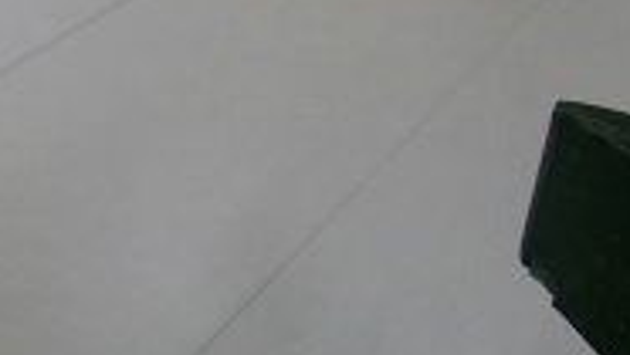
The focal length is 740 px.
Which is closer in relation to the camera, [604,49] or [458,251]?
[458,251]

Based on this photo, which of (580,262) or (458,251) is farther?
(458,251)

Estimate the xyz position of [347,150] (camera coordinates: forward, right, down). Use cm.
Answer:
(19.9, 0.8, -0.7)

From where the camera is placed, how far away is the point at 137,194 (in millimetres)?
171

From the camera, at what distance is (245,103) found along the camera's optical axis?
0.20 meters

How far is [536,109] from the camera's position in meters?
0.23

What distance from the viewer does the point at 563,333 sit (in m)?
0.18

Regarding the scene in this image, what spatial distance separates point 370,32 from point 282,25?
1.09 inches

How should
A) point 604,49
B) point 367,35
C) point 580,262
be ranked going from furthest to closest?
point 604,49 > point 367,35 > point 580,262

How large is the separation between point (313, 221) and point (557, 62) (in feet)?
0.36

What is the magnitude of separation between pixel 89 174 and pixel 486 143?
10.9 cm

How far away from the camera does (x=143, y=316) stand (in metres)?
0.15

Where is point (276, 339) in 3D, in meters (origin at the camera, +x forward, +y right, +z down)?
(0.156, -0.009, 0.035)

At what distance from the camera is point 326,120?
0.20 meters

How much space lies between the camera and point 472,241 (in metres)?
0.19

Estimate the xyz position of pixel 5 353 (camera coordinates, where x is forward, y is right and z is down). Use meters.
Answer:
(0.137, -0.061, 0.035)

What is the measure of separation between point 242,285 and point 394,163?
0.06m

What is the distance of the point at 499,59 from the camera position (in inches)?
9.55

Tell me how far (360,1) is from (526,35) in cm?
5.4

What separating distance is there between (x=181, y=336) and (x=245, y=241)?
3.0 cm

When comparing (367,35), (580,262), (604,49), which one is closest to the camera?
(580,262)

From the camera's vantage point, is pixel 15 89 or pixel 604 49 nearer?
pixel 15 89

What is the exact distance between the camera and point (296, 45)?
0.22 metres
